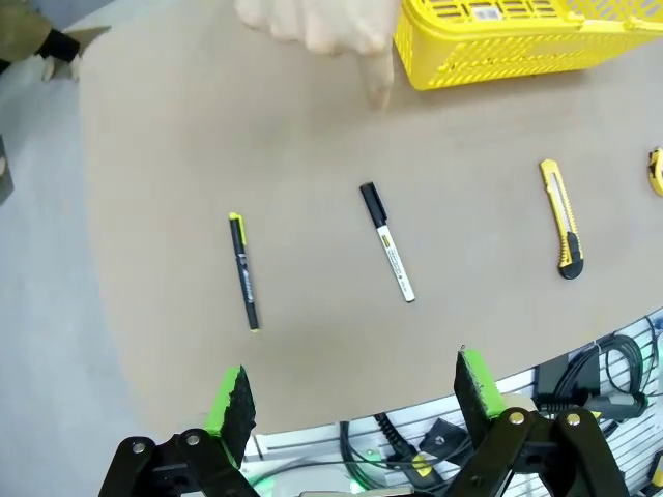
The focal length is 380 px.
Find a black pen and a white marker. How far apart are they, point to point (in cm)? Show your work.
Black pen: at (235, 220), depth ≈ 40.2 cm
White marker: at (378, 214), depth ≈ 39.5 cm
Offset across the image ≈ 15.5 cm
Depth offset = 40.2 - 39.5 = 0.7 cm
Total distance = sqrt(offset across the image^2 + depth offset^2) = sqrt(15.5^2 + 0.7^2) = 15.5 cm
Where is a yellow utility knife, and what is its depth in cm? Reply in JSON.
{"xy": [572, 261], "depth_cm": 38.0}
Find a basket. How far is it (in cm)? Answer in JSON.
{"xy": [448, 54], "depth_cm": 28.0}
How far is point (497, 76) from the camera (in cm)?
37.3
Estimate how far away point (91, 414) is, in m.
1.327
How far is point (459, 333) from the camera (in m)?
0.399
